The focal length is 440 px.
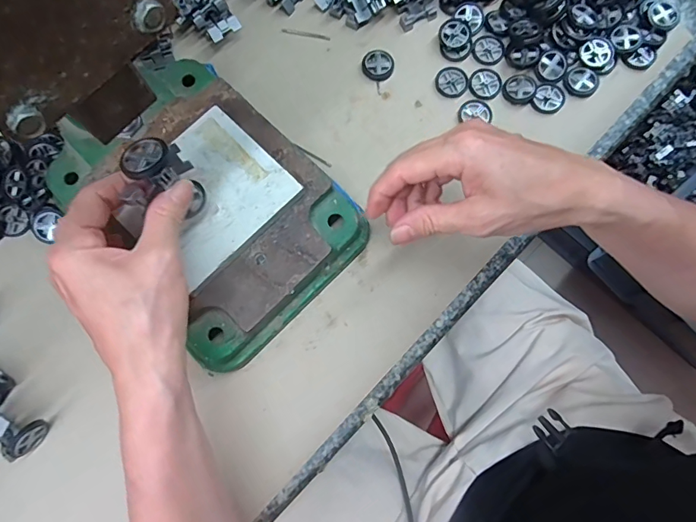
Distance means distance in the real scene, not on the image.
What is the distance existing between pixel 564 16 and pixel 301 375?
1.194 ft

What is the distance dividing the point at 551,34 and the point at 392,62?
5.39 inches

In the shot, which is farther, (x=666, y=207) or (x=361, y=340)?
(x=361, y=340)

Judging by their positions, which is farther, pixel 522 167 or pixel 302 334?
pixel 302 334

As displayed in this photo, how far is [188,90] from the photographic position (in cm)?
35.5

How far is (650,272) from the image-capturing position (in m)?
0.310

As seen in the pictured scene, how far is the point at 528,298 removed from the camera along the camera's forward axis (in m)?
0.500

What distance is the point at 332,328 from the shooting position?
335 millimetres

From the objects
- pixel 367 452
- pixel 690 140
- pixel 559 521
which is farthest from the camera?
pixel 690 140

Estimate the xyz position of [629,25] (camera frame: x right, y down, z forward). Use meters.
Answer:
(0.241, -0.202, 0.375)

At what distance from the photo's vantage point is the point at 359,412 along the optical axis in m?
0.323

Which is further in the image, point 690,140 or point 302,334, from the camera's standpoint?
point 690,140

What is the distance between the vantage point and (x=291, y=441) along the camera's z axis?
32.1 cm

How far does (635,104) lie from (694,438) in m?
0.309

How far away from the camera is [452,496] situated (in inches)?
15.55

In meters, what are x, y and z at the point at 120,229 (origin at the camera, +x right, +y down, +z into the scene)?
(-0.157, -0.022, 0.302)

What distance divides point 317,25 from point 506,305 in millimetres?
353

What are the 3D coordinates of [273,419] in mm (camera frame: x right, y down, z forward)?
(-55, 117, 324)

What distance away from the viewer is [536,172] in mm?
241

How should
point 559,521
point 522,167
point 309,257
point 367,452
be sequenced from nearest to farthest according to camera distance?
point 522,167, point 309,257, point 559,521, point 367,452

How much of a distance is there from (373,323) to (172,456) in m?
0.163

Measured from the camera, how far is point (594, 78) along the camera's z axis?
1.214ft

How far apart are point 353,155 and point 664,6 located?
0.297 metres
